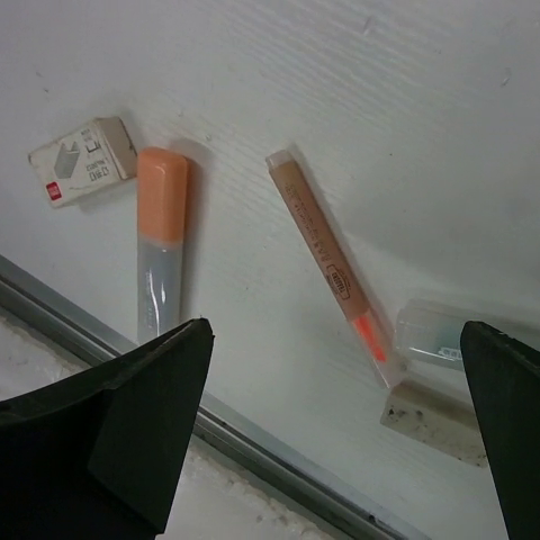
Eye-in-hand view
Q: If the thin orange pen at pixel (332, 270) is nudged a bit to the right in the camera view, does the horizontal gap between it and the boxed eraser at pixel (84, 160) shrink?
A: no
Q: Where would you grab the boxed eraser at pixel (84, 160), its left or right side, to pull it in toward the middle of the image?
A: right
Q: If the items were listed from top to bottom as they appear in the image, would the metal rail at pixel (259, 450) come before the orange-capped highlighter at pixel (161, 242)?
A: no
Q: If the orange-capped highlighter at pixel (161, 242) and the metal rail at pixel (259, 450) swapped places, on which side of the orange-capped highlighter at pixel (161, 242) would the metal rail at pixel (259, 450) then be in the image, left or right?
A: left
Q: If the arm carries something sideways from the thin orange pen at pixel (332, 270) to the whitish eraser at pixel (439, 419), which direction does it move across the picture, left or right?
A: right
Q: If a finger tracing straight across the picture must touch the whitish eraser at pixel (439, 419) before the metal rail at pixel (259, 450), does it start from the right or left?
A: right
